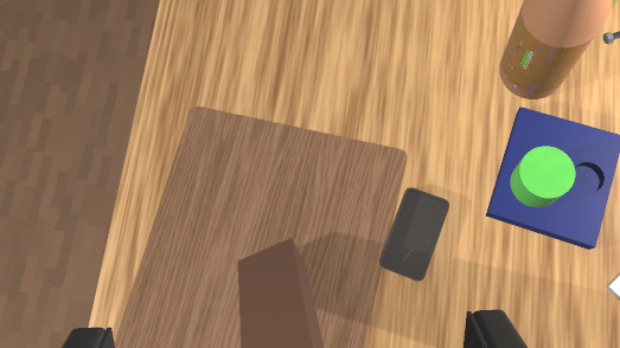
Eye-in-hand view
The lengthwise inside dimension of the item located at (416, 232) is 0.070 m.
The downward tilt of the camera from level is 74°.
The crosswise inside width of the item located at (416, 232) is 0.037 m.
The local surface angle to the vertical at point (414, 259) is 90°.
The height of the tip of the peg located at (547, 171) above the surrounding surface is 0.042 m.
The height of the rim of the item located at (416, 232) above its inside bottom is 0.008 m.
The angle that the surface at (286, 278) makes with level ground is 48°.
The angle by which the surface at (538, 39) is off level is 90°.
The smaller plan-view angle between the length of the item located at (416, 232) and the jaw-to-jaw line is 66°.
